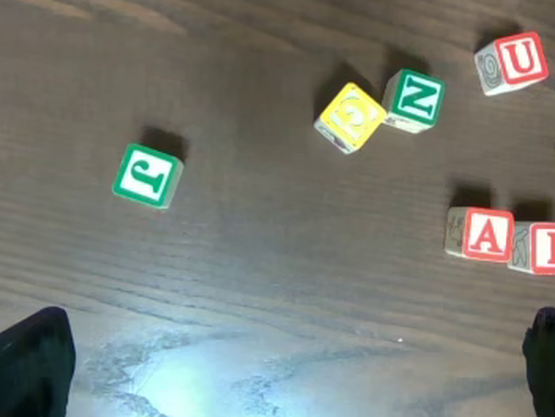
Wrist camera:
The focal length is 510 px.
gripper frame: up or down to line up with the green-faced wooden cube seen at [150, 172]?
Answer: Down.
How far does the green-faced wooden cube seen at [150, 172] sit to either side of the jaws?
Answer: Left by 8.1 cm.
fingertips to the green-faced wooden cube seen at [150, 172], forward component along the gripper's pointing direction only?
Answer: ~18.6 cm.
